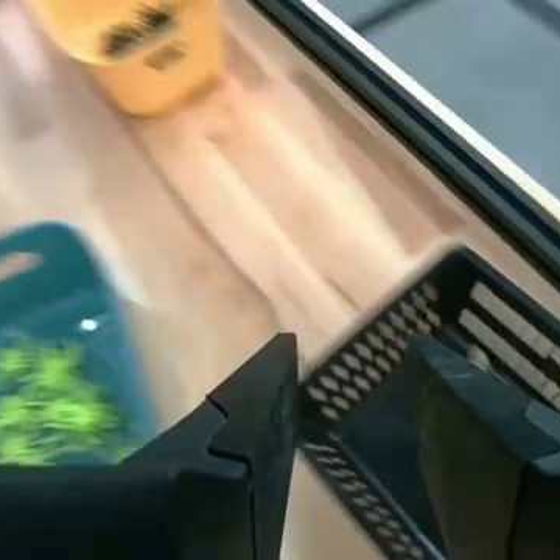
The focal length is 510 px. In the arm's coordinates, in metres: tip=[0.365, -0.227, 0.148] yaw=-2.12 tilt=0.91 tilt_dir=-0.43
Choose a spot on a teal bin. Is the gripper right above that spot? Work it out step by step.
Teal bin: pixel (25, 290)
Going straight down, the gripper lands at: (384, 476)
Offset right in the picture ≈ -0.189 m
Offset up in the picture ≈ 0.096 m
Picture right, in the arm's axes = (cos(yaw), sin(yaw)) = (cos(-2.12), sin(-2.12)) = (-0.522, -0.853)
Picture up, in the arm's axes = (-sin(yaw), cos(yaw)) = (0.853, -0.522)
Move = offset right × picture right + offset up × picture up = -0.189 × (-0.522, -0.853) + 0.096 × (0.853, -0.522) = (0.181, 0.111) m
New position = tip + move = (0.365, -0.227) + (0.181, 0.111) = (0.546, -0.116) m
Length of the move = √(0.181² + 0.111²) = 0.212 m
Lined up (within 0.02 m)? 0.212 ≥ 0.02, so no
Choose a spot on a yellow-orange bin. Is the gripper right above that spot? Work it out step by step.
Yellow-orange bin: pixel (119, 39)
Going straight down, the gripper lands at: (384, 476)
Offset right in the picture ≈ -0.184 m
Offset up in the picture ≈ 0.324 m
Picture right, in the arm's axes = (cos(yaw), sin(yaw)) = (cos(-2.12), sin(-2.12)) = (-0.522, -0.853)
Picture up, in the arm's axes = (-sin(yaw), cos(yaw)) = (0.853, -0.522)
Move = offset right × picture right + offset up × picture up = -0.184 × (-0.522, -0.853) + 0.324 × (0.853, -0.522) = (0.372, -0.012) m
New position = tip + move = (0.365, -0.227) + (0.372, -0.012) = (0.737, -0.239) m
Length of the move = √(0.372² + (-0.012)²) = 0.372 m
Lined up (within 0.02 m)? 0.372 ≥ 0.02, so no
